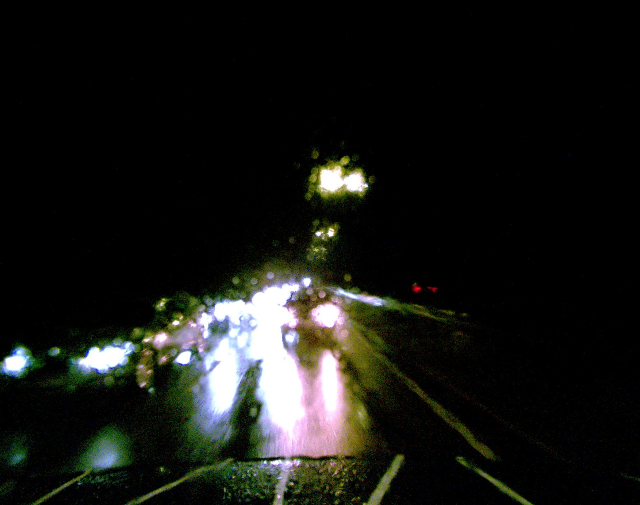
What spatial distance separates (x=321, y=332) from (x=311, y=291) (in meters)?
1.17

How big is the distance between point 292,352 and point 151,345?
3889 millimetres

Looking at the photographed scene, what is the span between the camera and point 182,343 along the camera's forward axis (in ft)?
20.4

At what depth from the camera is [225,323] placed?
1153 centimetres

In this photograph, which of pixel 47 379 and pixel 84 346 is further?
pixel 84 346

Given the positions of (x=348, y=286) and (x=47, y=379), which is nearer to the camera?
(x=47, y=379)

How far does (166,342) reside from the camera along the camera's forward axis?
5612 mm

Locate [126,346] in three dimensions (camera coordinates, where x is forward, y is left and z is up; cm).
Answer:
(459, 287, -139)

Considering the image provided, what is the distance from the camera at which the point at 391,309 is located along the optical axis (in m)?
12.7

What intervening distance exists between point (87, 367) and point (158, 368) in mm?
1360

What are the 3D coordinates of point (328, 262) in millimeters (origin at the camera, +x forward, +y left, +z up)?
(58689, -1413, -1758)

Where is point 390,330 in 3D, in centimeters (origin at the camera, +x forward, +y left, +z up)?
(1077, -229, -252)

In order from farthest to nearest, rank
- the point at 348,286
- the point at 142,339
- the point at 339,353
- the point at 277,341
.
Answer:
the point at 348,286 > the point at 277,341 > the point at 339,353 > the point at 142,339

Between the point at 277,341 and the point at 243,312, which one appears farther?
the point at 243,312

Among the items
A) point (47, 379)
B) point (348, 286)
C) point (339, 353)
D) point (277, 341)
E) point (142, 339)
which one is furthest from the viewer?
point (348, 286)

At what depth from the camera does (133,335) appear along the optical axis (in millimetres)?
4879

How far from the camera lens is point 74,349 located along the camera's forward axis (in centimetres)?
436

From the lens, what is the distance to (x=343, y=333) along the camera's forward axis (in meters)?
10.8

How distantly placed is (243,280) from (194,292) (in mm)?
23851

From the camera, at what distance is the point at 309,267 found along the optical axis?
9242mm

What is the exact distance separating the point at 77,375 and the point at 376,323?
33.3 feet

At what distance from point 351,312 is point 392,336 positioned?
24.5ft

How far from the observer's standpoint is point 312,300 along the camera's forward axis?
31.1 ft
